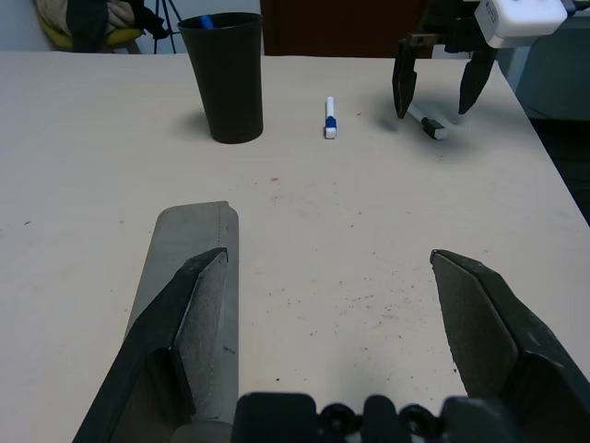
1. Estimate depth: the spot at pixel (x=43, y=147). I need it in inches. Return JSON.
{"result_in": 15.8}
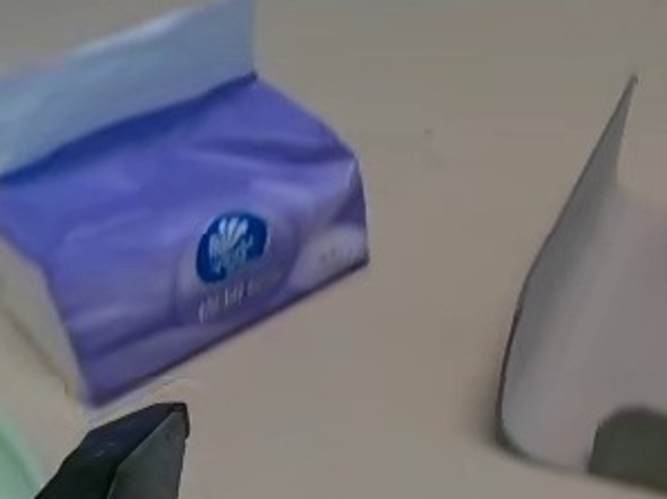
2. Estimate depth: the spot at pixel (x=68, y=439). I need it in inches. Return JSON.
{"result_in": 10.5}
